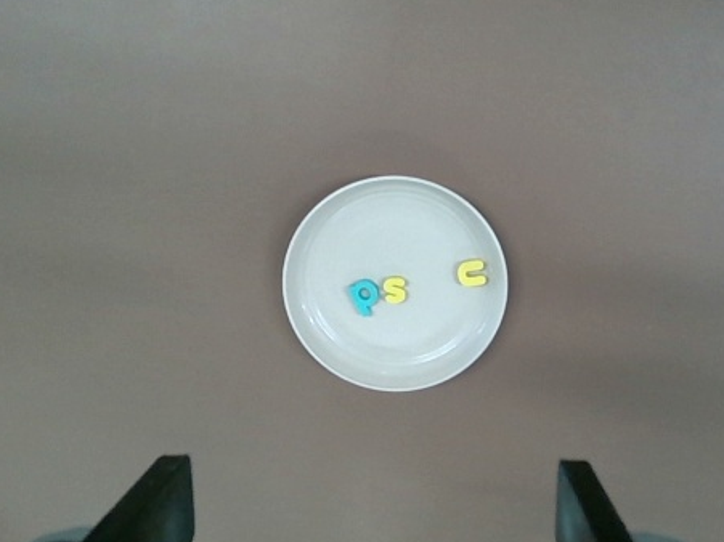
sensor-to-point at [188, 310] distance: 61 cm
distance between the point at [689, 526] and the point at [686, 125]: 40 cm
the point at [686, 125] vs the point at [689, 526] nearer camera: the point at [686, 125]
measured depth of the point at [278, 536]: 66 cm
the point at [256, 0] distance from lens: 52 cm
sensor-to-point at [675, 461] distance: 58 cm
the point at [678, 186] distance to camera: 52 cm
